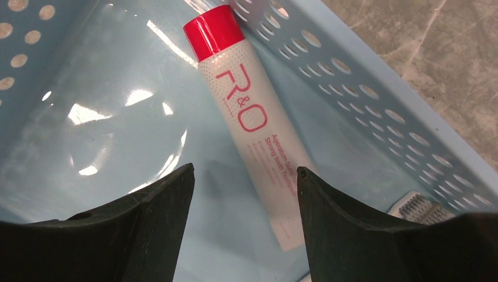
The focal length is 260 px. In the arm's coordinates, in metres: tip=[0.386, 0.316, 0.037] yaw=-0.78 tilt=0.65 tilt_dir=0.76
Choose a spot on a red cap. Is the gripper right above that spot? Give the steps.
Red cap: at (213, 32)
Spot straight below the gripper: (244, 167)
Error right in the image ≈ -0.014 m
Error up in the image ≈ 0.074 m
Image right, in the arm's axes = (cos(yaw), sin(yaw)) = (cos(-0.78), sin(-0.78)) = (0.711, -0.703)
Image up, in the arm's axes = (-sin(yaw), cos(yaw)) = (0.703, 0.711)
Move = error right × image right + error up × image up = -0.014 × (0.711, -0.703) + 0.074 × (0.703, 0.711) = (0.042, 0.062) m
New position = tip + move = (0.386, 0.316) + (0.042, 0.062) = (0.428, 0.378) m
Length of the move = √(0.042² + 0.062²) = 0.075 m
Lined up (within 0.02 m)? 0.075 ≥ 0.02, so no
